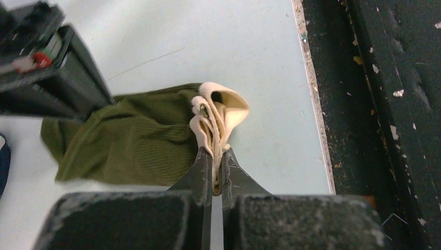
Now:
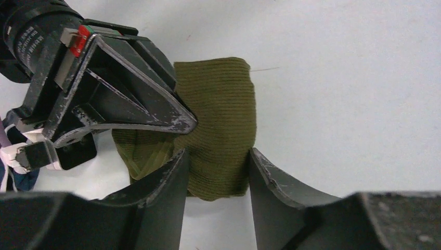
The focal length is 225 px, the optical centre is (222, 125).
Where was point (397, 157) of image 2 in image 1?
[263, 93]
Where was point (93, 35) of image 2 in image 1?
moved
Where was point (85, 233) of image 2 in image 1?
on the gripper
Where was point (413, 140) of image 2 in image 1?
[271, 79]
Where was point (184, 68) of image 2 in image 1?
moved
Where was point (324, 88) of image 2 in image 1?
[215, 55]
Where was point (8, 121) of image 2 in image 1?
out of view
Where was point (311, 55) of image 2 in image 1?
[206, 33]
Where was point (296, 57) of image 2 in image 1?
[196, 36]
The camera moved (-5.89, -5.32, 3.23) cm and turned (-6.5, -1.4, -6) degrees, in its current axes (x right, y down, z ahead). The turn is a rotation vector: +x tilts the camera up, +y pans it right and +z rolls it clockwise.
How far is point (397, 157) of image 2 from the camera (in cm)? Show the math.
In image 1: (263, 93)
Lens distortion: small
Corrected for the turn = (263, 93) rotated by (6.5, 1.4, 6) degrees = (274, 71)
Shift in x = 274 − 397 = -123 px
Pixels from centre = 274 − 222 = 52 px
Depth = (focal length × move right − pixels from centre × move ahead) / shift = (225 × (-5.89) − 52 × 3.23) / (-123) = (-1325.25 − 167.96) / (-123) = -1493.21 / (-123) = 12.1 cm
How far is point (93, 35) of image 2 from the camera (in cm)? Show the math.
In image 1: it moved, so can't triangulate
Estimated depth ≈ 13.4 cm
